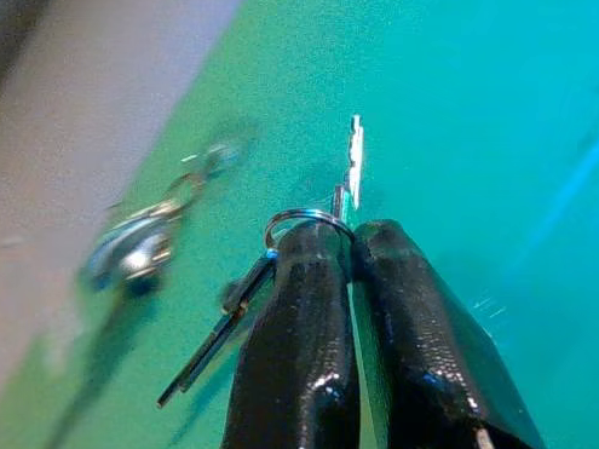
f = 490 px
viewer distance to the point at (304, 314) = 67 millimetres
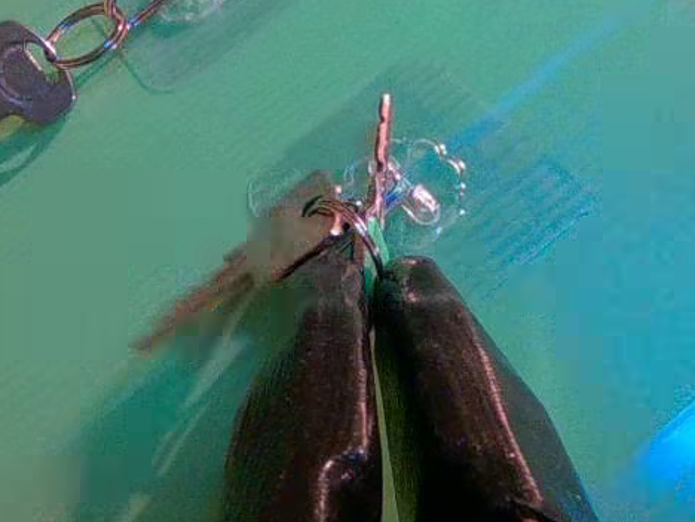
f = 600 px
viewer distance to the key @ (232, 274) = 120 millimetres
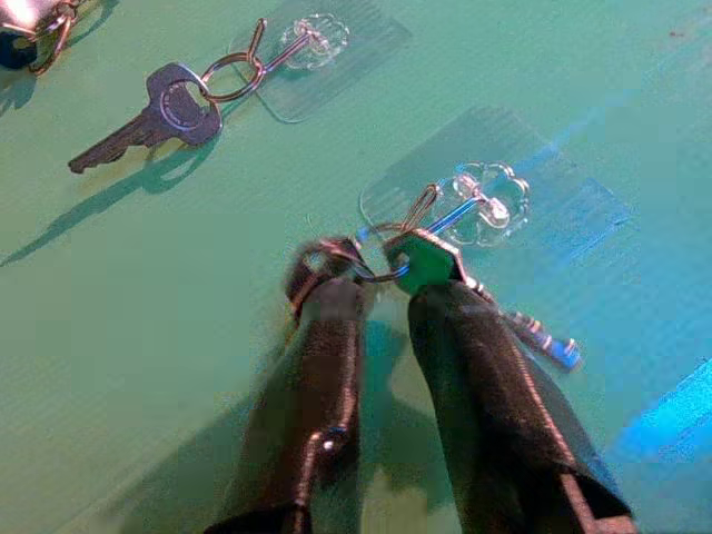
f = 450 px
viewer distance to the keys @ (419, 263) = 111 millimetres
